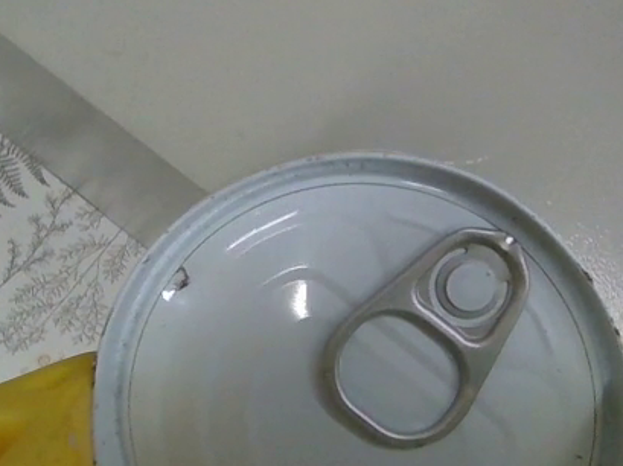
Suppose a tracker confused the two and placed the silver-lidded can at pixel x=357, y=343 at the silvery pull-tab lid at pixel x=462, y=293's location. In the image, is its error toward the right or left? Answer: right
Scanning the image right to left, which of the silvery pull-tab lid at pixel x=462, y=293 or the silver-lidded can at pixel x=357, y=343 would the arm reach last? Answer: the silver-lidded can
